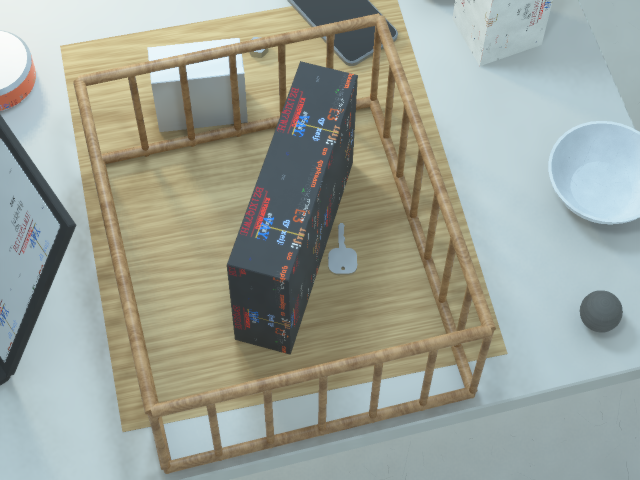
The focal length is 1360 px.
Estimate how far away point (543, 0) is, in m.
1.379
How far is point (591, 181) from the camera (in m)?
1.369
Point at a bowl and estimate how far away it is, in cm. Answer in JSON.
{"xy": [598, 171], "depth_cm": 137.5}
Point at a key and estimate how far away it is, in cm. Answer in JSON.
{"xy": [342, 257], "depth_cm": 132.5}
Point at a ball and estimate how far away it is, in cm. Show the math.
Pixel: (601, 311)
Edge pixels: (580, 311), (622, 311)
Apparent size = 622 - 580 = 42 px
Physical size ~ 3.8 cm
Distance = focal length * physical size / apparent size = 1360 * 3.8 / 42 = 123.0 cm
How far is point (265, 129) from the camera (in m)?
1.393
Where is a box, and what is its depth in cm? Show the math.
Pixel: (293, 208)
Edge pixels: (248, 342), (336, 70)
Apparent size = sqrt((336 - 248)**2 + (342 - 70)**2) = 286 px
Physical size ~ 26.6 cm
Distance = focal length * physical size / apparent size = 1360 * 26.6 / 286 = 126.5 cm
